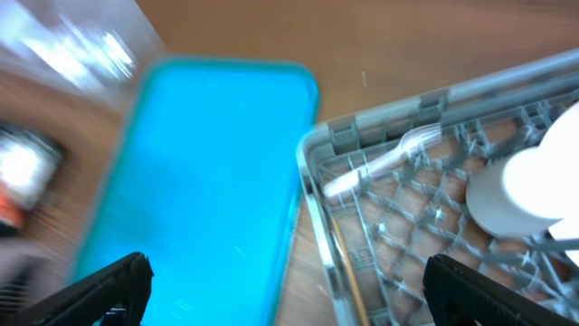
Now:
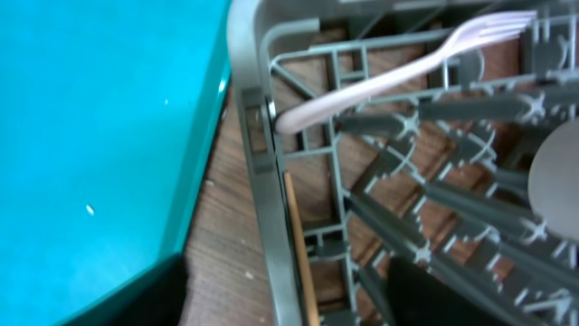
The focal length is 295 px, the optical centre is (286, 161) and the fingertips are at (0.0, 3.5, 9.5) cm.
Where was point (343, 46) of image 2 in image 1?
[352, 153]
